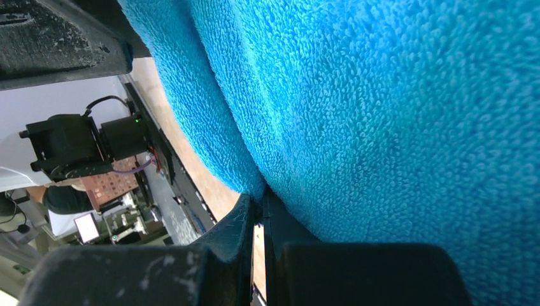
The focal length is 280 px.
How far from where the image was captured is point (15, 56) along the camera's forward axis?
10.6 cm

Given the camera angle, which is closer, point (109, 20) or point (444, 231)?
point (444, 231)

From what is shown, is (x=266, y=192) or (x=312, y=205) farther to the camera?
(x=266, y=192)

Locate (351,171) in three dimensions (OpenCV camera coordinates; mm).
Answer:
(23, 5, 79)

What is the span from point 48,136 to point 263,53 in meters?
0.403

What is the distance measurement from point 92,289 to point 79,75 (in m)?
0.114

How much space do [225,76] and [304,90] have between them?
0.131ft

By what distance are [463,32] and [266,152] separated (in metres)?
0.078

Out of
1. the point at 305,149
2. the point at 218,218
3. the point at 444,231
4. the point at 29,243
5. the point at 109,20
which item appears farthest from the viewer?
the point at 29,243

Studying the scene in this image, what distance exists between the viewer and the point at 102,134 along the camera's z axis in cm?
41.0

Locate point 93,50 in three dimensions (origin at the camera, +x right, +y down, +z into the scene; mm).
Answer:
(-71, -42, 109)

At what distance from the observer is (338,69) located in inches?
2.79

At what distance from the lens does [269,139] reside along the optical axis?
0.356 ft

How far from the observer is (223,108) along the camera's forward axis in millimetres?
116

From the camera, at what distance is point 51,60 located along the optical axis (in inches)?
4.28

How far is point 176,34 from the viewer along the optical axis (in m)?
0.105

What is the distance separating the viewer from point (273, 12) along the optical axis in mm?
81
